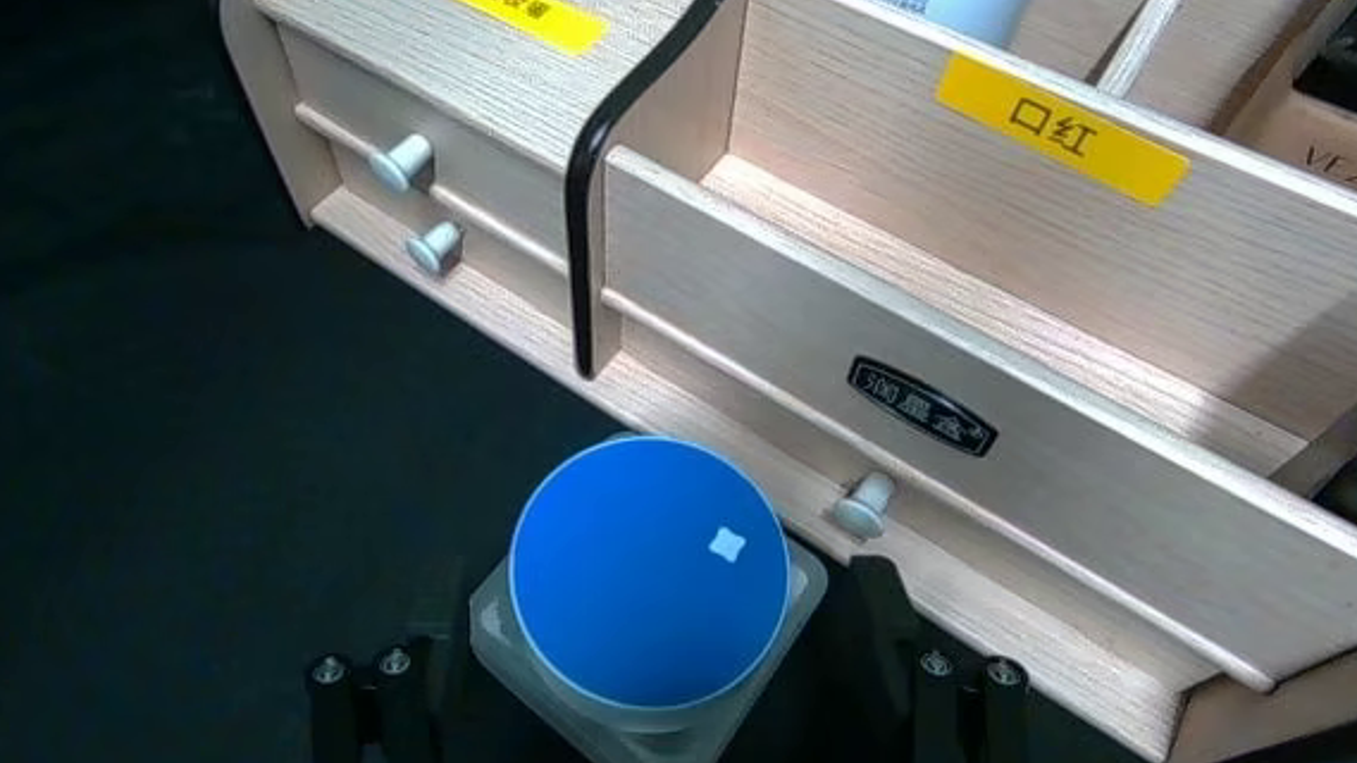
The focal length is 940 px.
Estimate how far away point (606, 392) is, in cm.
25.8
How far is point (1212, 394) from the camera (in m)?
0.209
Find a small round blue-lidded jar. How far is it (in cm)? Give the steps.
Location: (649, 556)
Edges: (566, 461), (729, 693)
Size in the image = sqrt((729 - 566)^2 + (693 - 461)^2) = 284 px
Physical size: about 5.4 cm
Distance = focal length * physical size / size in the image = 940 * 5.4 / 284 = 17.9 cm
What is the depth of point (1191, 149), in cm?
17.4
